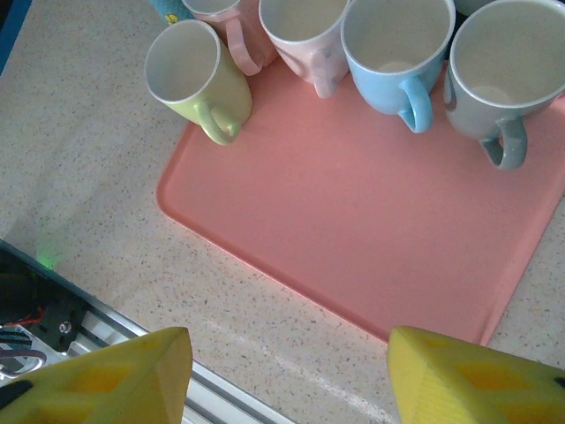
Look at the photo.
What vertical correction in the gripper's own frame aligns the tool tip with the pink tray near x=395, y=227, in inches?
The gripper should go 3.4 inches down.
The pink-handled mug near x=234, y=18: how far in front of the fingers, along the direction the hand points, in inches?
11.1 inches along the approach axis.
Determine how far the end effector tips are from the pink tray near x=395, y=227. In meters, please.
It measures 0.266 meters.
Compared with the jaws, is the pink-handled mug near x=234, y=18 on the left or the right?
From what I can see, left.
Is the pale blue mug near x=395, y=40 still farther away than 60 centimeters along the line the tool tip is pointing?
nope
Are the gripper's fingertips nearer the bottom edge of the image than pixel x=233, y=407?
Nope.
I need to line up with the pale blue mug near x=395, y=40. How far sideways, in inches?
It comes to 3.5 inches right.
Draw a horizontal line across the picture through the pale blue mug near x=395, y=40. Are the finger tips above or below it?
In the picture, the finger tips are below the pale blue mug near x=395, y=40.
